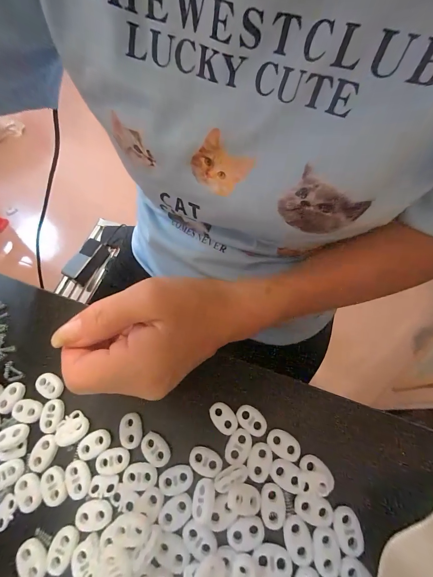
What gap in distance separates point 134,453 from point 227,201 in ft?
0.665

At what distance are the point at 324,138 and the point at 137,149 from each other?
14.5 cm

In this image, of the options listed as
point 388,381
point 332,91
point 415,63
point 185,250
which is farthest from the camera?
point 388,381

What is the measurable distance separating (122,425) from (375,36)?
0.901 ft

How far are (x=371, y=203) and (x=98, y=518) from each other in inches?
10.79

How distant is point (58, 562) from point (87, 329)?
0.144 meters

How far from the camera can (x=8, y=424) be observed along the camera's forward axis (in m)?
0.192

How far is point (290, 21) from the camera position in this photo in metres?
0.142

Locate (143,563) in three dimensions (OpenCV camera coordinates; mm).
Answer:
(-41, 156, 147)

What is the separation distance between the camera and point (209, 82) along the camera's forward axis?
6.82 inches

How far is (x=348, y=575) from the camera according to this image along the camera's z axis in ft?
0.474

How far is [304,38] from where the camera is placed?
0.144m

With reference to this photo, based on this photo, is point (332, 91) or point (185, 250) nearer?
point (332, 91)

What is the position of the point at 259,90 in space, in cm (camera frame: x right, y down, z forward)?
(2.8, -12.7, 16.6)

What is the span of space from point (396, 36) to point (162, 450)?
27.1cm

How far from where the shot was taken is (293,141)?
0.170 m

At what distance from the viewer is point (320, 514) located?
15.7 centimetres

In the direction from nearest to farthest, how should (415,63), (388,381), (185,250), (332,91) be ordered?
(415,63), (332,91), (185,250), (388,381)

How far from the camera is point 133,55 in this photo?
16.7 centimetres

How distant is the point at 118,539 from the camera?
0.509 ft

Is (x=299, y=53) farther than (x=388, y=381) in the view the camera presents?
No

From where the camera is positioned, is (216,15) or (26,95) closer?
(216,15)

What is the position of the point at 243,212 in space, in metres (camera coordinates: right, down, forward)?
(0.023, -0.065, 0.219)
